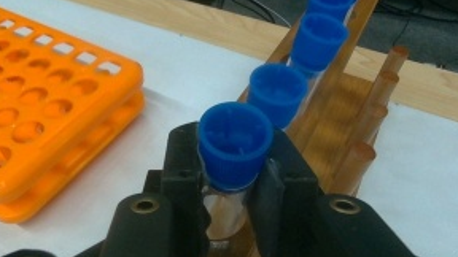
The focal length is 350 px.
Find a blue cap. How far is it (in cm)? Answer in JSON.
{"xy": [234, 126], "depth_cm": 8.3}
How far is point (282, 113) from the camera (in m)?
0.082
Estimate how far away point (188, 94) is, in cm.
28.4
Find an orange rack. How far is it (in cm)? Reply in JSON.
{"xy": [7, 99], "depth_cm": 21.3}
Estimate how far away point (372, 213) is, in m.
0.067
